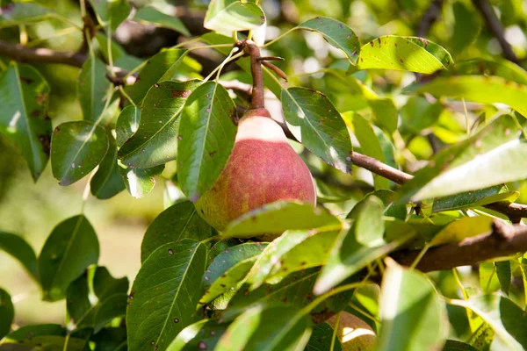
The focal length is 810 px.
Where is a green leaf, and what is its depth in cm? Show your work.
Pixel: (461, 160)
Endpoints: (398, 202), (516, 130)
Span in the image = √((516 - 398)² + (202 - 130)²) = 138 px
Real span ≈ 6.0 cm
Depth = focal length × real span / span in the image = 810 × 6.0 / 138 = 35.2 cm
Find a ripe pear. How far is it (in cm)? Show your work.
Pixel: (256, 173)
Endpoints: (209, 223), (286, 139)
Span in the image = √((286 - 209)² + (223 - 139)²) = 114 px
Real span ≈ 6.2 cm
Depth = focal length × real span / span in the image = 810 × 6.2 / 114 = 44.1 cm
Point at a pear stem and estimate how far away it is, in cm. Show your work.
Pixel: (255, 72)
Endpoints: (249, 39), (261, 108)
Span in the image = √((261 - 249)² + (108 - 39)²) = 70 px
Real span ≈ 4.1 cm
Depth = focal length × real span / span in the image = 810 × 4.1 / 70 = 47.4 cm
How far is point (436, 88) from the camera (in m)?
0.323
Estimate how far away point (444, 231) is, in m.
0.372
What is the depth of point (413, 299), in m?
0.318
